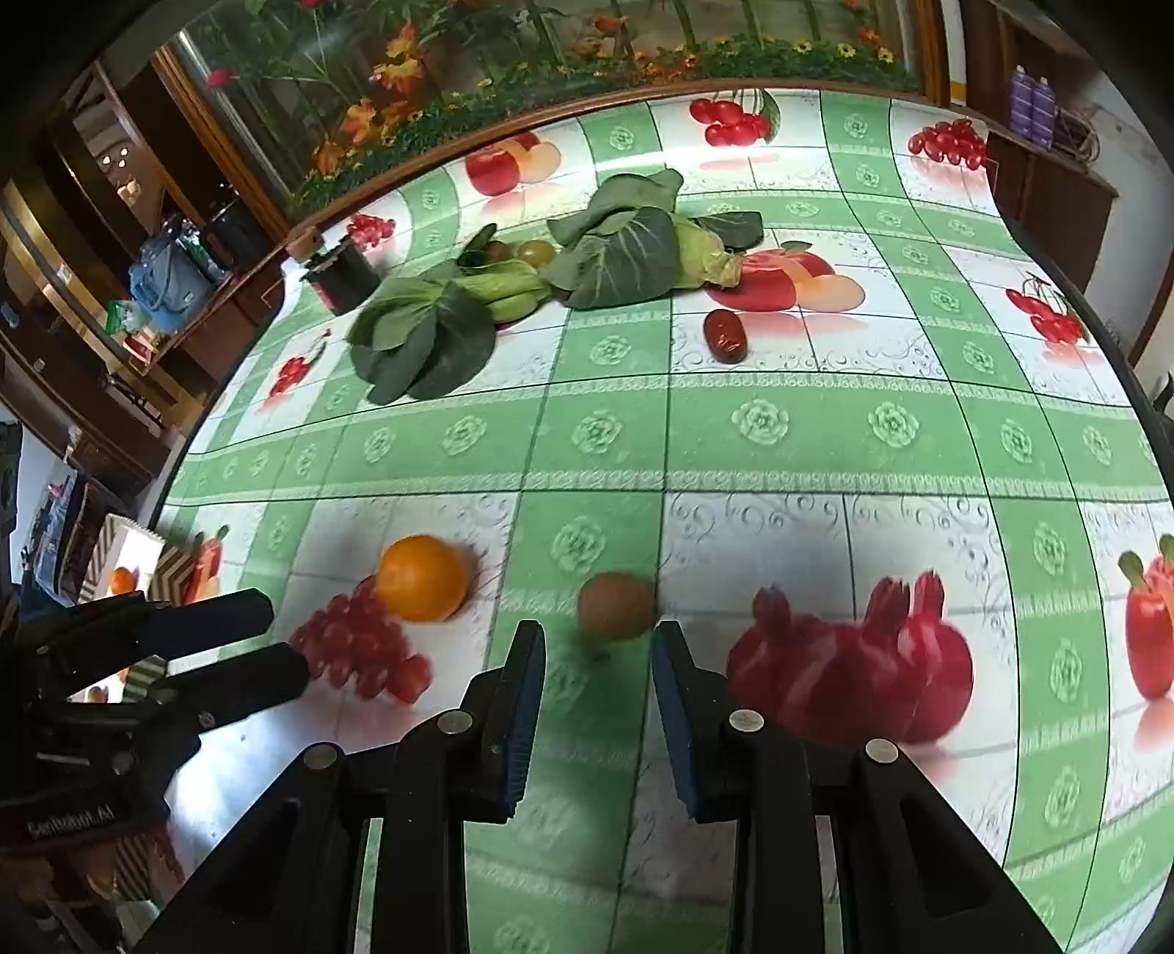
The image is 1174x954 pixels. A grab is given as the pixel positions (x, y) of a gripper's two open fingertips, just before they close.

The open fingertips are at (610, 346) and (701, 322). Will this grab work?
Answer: No

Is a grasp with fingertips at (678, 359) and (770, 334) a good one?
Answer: Yes

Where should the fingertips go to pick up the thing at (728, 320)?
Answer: [[685, 355], [763, 336]]

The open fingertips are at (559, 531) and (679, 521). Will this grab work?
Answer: No

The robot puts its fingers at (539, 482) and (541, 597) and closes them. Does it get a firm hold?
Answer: No

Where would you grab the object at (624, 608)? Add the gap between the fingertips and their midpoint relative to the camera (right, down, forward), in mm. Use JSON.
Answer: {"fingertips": [[555, 619], [685, 609]], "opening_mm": 44, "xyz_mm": [9, 31, 147]}

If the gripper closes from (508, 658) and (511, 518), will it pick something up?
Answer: No

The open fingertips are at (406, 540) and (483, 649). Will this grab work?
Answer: Yes

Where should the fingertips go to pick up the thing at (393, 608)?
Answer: [[402, 651], [472, 529]]

